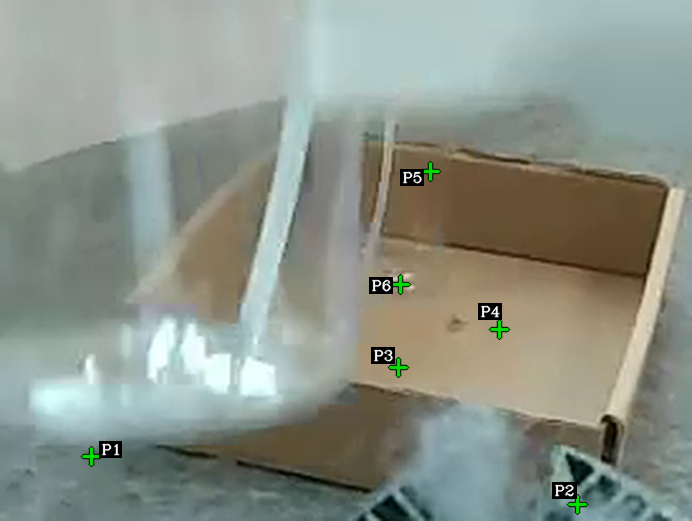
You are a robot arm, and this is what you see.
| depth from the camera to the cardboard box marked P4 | 42 cm |
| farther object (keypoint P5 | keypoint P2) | Keypoint P5 |
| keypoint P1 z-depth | 36 cm |
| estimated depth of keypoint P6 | 45 cm |
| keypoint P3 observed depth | 39 cm |
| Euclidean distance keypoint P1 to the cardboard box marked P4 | 15 cm |
